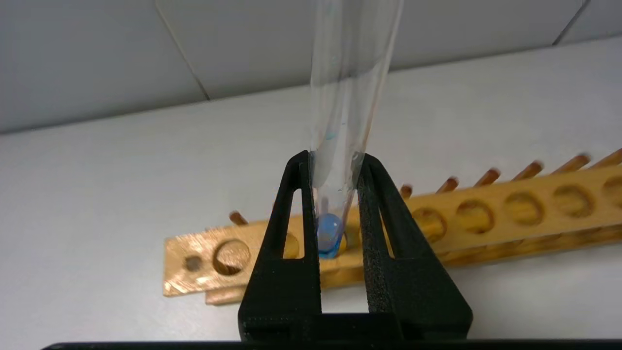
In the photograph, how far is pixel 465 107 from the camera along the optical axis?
0.333 m

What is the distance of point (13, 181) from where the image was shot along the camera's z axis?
1.144ft

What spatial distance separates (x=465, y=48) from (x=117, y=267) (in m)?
0.429

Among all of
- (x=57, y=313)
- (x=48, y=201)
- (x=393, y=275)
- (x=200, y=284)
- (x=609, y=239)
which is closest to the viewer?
(x=393, y=275)

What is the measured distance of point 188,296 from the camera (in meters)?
0.271

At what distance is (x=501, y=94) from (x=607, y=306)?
0.212 m

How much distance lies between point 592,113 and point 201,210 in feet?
1.322

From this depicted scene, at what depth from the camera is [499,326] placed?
23.7cm

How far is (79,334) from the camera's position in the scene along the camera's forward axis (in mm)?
266

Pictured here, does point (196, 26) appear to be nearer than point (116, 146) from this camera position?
Yes

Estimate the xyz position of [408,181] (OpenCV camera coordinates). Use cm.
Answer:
(9.6, 0.9, 30.0)

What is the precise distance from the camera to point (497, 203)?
190 millimetres

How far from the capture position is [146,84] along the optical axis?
34.9 cm

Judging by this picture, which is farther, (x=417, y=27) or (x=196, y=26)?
(x=417, y=27)

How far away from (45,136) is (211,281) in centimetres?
33.7

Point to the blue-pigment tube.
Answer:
[340,146]

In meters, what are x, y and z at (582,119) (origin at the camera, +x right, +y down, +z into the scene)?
(0.276, -0.053, 0.312)

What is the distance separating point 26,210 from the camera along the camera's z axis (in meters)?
0.328
